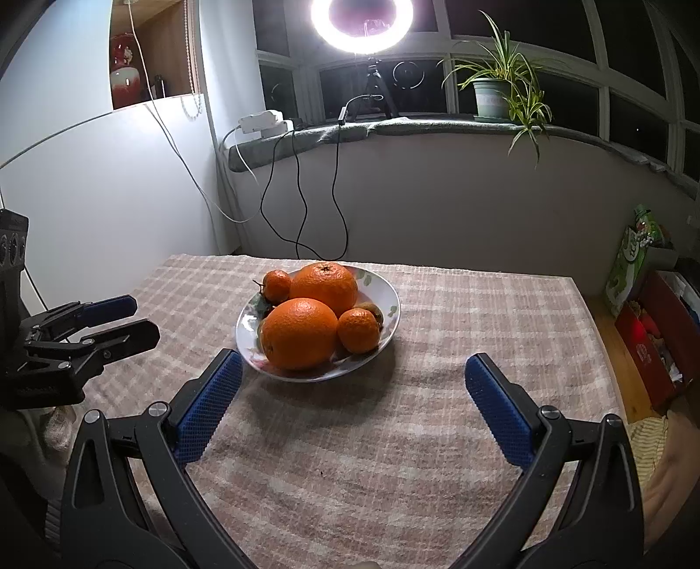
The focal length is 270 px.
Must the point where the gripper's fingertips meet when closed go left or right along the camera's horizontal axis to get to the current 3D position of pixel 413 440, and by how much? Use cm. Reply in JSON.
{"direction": "right", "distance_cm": 4.7}

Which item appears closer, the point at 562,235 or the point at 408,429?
the point at 408,429

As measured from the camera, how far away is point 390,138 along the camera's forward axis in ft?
1.786

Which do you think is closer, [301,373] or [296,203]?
[301,373]

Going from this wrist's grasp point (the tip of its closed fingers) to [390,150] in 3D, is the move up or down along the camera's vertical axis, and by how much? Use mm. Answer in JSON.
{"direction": "up", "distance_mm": 320}

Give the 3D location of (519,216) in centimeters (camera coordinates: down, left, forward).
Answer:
(-14.4, -40.3, 54.9)

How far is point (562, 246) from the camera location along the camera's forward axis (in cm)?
54.6

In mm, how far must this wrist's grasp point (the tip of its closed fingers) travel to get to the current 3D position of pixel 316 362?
101

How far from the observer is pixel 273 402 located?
8.82 inches

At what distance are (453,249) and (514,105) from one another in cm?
39.4

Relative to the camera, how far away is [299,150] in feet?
1.977

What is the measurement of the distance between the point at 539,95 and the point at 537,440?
1.806 feet

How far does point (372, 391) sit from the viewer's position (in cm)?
22.7

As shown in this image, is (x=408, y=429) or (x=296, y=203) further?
(x=296, y=203)

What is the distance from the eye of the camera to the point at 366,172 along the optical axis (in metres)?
0.603

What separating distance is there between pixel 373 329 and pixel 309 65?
143.2 cm

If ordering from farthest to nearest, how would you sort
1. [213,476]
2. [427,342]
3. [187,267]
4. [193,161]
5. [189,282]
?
[193,161]
[187,267]
[189,282]
[427,342]
[213,476]

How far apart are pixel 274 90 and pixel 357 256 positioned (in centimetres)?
93.6

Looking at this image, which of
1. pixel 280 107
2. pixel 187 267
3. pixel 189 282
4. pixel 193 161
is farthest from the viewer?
pixel 280 107

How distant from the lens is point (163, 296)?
40.5cm

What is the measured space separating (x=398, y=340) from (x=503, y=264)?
1.663ft

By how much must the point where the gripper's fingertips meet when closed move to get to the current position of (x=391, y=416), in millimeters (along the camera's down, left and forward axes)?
(82, -32, 74)

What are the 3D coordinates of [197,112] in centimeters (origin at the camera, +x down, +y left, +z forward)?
(-46.2, 43.8, 56.4)

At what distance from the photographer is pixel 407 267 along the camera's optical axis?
390 mm

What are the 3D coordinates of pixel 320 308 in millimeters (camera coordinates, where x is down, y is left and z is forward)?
(28, 27, 233)

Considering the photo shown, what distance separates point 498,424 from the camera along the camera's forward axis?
2.88 inches

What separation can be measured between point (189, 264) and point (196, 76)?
0.562 meters
